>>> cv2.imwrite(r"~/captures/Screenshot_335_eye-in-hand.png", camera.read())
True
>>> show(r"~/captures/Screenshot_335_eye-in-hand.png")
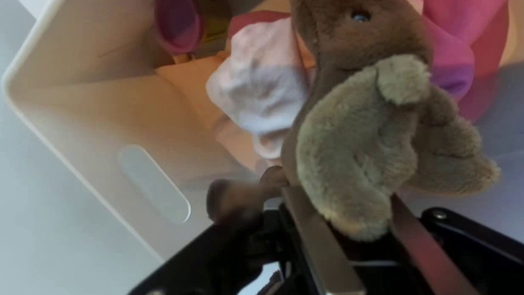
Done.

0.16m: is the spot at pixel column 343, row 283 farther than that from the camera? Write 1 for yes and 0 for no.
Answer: 0
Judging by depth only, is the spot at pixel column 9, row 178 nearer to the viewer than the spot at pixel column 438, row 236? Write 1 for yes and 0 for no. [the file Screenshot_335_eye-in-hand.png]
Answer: 0
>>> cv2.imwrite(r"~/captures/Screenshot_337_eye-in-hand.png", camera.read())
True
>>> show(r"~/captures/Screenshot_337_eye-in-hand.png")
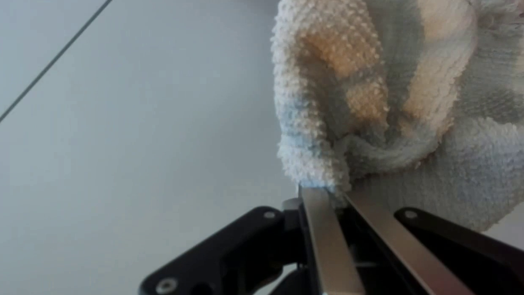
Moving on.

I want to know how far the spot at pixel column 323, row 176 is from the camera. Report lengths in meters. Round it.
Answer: 0.13m.
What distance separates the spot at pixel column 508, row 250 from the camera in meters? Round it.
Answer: 0.10m.
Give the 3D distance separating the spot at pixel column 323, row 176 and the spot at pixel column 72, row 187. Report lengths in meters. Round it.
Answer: 0.76m.
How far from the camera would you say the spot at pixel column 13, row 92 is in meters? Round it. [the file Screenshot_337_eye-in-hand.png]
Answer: 0.76m.
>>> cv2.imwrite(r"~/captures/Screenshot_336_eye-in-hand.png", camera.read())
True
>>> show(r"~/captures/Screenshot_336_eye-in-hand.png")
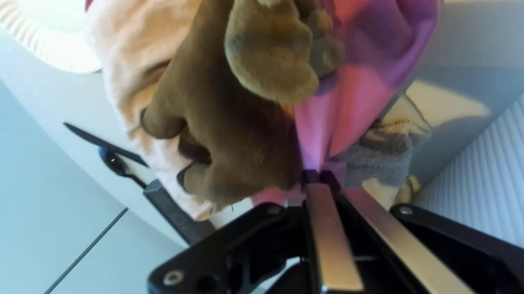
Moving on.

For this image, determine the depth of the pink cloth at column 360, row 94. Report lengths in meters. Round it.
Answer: 0.16m.
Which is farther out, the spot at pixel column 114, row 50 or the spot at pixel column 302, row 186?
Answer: The spot at pixel column 114, row 50.
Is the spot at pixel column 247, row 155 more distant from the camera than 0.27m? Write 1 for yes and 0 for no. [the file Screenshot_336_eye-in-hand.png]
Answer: 0
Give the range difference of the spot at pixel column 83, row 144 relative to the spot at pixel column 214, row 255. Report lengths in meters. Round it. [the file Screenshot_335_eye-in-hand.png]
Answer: 0.19m.
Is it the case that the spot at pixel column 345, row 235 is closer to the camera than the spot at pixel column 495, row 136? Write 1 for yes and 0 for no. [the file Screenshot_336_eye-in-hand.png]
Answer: 1
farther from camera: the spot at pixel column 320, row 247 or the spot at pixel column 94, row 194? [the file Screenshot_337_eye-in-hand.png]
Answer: The spot at pixel column 94, row 194.
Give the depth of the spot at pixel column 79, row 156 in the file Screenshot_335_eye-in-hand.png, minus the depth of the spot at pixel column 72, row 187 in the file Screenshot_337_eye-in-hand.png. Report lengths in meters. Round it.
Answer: -0.45m.
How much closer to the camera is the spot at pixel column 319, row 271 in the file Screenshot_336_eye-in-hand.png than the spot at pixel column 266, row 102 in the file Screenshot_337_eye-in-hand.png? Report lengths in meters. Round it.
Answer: 0.73m.
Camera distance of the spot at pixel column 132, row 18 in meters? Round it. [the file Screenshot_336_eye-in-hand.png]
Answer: 0.19m.
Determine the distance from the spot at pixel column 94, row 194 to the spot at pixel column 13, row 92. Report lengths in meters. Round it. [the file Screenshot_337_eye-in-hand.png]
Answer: 0.33m.
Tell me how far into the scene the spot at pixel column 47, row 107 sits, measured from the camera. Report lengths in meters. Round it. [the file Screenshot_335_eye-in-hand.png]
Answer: 0.27m.
